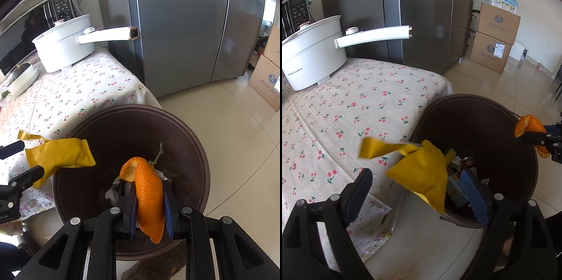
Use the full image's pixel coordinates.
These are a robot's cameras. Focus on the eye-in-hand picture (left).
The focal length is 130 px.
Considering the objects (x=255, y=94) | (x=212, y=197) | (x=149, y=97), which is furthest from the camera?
(x=255, y=94)

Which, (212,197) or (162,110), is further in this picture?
(212,197)

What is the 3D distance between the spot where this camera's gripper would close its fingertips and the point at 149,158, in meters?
0.236

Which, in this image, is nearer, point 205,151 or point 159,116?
point 159,116

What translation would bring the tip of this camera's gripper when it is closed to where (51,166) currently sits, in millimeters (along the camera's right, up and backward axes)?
(-142, 12, -35)

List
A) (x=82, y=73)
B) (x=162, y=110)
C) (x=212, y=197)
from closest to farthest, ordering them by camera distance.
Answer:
(x=162, y=110) < (x=82, y=73) < (x=212, y=197)

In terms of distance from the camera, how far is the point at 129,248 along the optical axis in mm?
140

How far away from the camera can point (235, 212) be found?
339 millimetres

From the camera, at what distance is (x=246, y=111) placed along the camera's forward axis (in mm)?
559

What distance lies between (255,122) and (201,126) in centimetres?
36.6

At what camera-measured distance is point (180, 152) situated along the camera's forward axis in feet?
0.786

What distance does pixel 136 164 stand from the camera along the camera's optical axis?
0.110 metres

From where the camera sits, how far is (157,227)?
3.24 inches

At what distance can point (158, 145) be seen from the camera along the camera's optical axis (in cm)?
29.2

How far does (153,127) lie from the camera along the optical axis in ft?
0.853

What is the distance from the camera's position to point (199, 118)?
1.807ft

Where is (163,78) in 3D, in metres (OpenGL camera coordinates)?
(0.092, 0.255, -0.497)

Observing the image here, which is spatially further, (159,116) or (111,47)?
(111,47)

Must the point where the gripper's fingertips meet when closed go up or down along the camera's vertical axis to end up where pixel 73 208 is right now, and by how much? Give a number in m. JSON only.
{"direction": "down", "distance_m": 0.070}

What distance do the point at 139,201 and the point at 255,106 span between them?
0.910m

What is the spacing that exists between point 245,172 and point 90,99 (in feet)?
1.922

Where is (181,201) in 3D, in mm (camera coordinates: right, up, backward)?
(28, -43, -82)

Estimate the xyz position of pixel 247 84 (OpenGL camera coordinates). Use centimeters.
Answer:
(78.0, 44.3, -68.8)

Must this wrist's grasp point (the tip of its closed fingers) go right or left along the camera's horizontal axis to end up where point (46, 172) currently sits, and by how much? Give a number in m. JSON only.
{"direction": "left", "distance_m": 0.149}

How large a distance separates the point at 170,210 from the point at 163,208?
0.057 feet

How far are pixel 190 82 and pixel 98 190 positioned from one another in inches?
23.64

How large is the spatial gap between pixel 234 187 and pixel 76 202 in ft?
1.691
